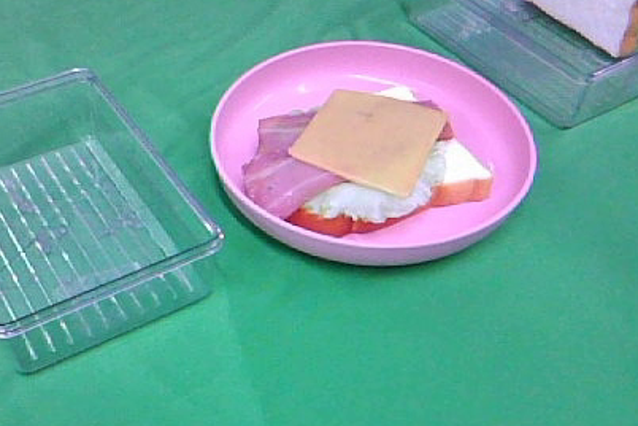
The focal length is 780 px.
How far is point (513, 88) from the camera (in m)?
0.591
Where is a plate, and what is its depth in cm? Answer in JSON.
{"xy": [297, 78], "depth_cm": 57.4}
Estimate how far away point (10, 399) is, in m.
0.419
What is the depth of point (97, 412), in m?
0.414
